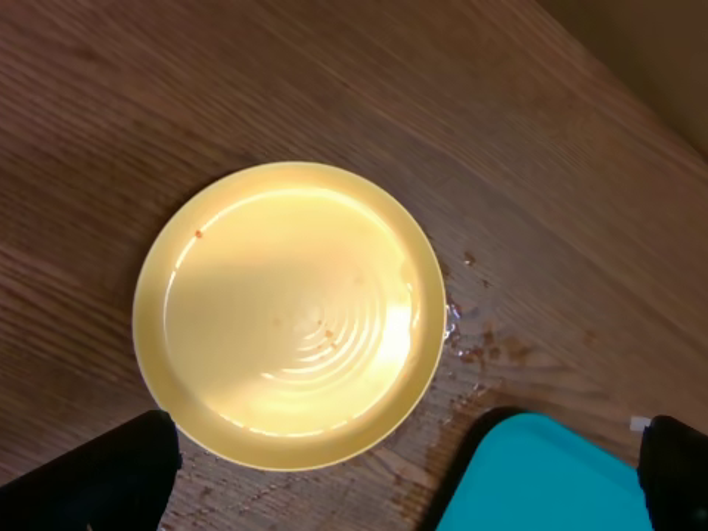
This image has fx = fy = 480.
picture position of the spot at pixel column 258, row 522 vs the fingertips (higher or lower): lower
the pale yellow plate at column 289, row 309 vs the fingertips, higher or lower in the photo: higher
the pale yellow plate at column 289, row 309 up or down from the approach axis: down
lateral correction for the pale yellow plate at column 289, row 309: left
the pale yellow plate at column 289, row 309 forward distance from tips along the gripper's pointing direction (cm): 19.3
